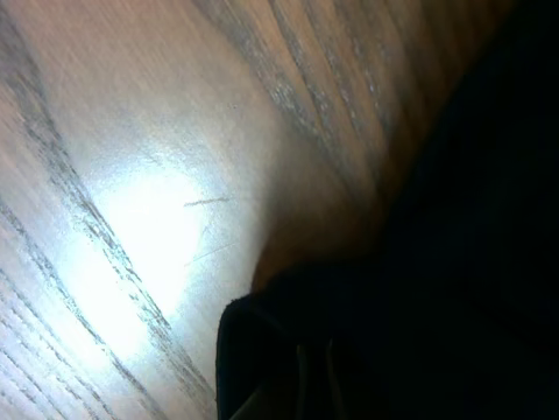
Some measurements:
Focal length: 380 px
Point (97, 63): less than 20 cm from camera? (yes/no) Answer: Yes.
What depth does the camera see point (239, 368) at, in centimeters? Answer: 11.5 cm.
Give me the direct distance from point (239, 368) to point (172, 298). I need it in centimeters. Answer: 2.9 cm.
